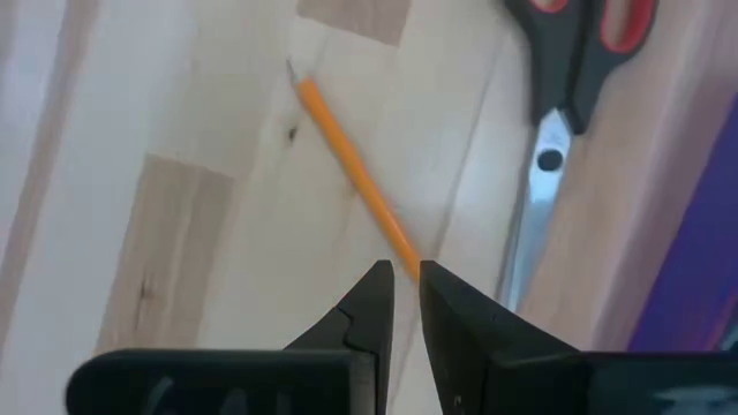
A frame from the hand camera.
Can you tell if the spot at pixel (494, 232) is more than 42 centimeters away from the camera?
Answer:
no
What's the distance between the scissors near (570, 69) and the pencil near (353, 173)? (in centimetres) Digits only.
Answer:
10.5
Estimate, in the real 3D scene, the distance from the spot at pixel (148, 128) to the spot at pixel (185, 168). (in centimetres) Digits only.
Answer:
2.2
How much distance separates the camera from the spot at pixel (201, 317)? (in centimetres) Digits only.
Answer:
16.3
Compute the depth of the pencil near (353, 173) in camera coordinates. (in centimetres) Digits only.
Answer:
16.1
